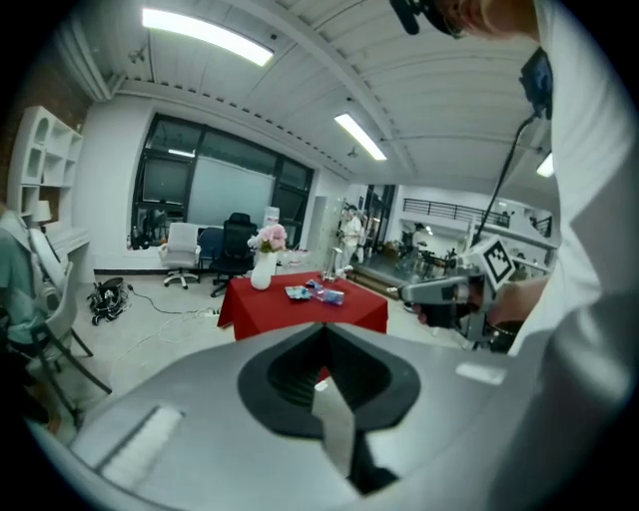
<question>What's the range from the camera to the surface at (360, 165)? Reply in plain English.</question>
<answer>I'd say 12 ft.</answer>
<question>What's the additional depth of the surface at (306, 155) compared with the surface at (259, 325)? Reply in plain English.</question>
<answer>Something like 9 ft.</answer>
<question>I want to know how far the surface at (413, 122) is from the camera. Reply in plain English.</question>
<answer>Approximately 5 ft.</answer>
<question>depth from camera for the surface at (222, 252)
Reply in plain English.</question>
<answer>That's 7 ft.</answer>
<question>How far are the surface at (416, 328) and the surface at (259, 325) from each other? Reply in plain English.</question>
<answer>The distance is about 8 ft.</answer>
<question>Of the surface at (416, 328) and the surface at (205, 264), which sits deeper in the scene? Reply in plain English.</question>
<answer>The farther one is the surface at (205, 264).</answer>
